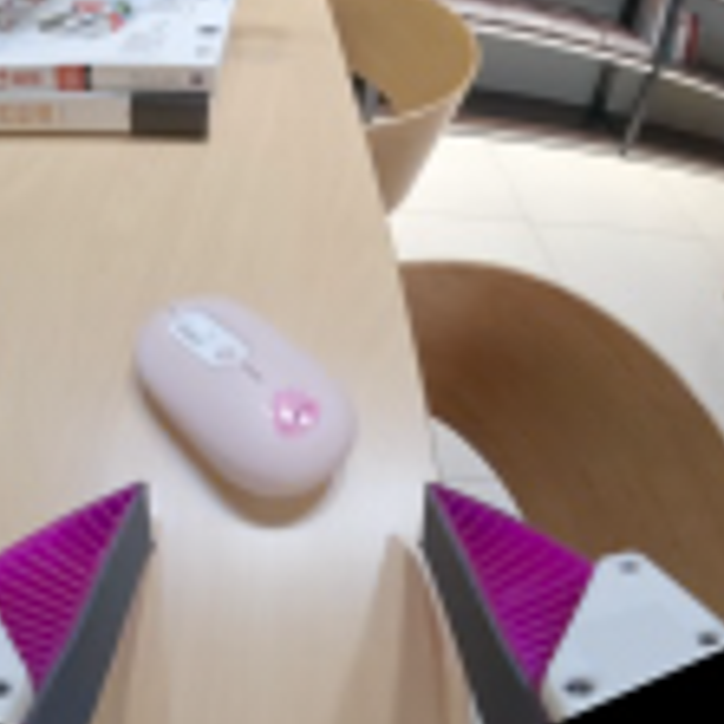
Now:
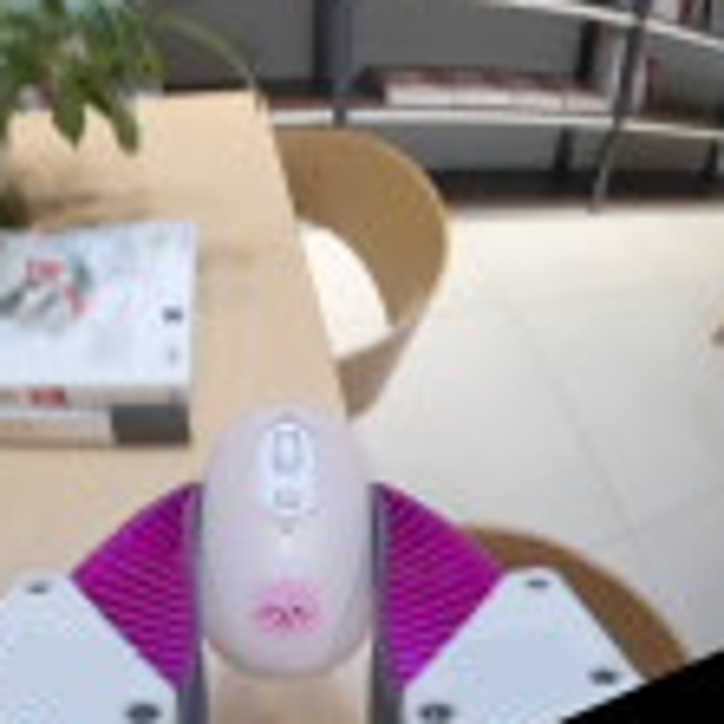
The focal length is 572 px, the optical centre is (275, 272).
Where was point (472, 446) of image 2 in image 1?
hidden
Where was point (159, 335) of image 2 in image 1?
[191, 40]
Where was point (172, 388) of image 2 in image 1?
[198, 71]
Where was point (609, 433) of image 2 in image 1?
hidden
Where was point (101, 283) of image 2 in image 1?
[142, 13]
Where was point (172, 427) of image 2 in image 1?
[190, 119]
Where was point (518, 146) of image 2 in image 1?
[557, 76]
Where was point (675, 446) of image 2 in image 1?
hidden
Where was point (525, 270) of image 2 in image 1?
[550, 192]
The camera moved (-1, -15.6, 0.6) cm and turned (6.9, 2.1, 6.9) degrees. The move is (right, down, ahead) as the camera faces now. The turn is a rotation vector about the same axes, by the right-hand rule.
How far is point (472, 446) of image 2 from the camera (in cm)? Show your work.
Match in image 1: hidden, so can't triangulate
Depth by eye ≈ 127.3 cm
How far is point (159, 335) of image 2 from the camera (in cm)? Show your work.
Match in image 1: (191, 40)
Lens distortion: too large to triangulate
Depth by eye ≈ 39.8 cm
